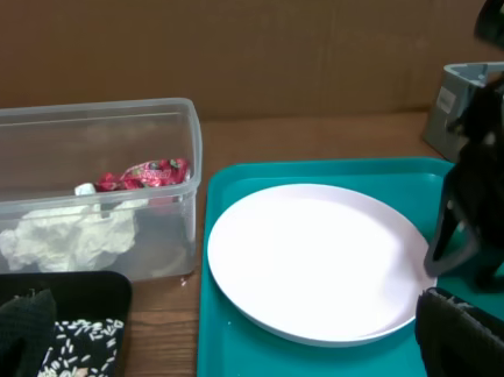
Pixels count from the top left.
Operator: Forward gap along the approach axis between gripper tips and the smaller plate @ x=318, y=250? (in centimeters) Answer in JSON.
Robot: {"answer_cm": 20.4}
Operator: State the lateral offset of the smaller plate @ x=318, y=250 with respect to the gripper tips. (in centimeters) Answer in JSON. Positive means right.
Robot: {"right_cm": 7.4}
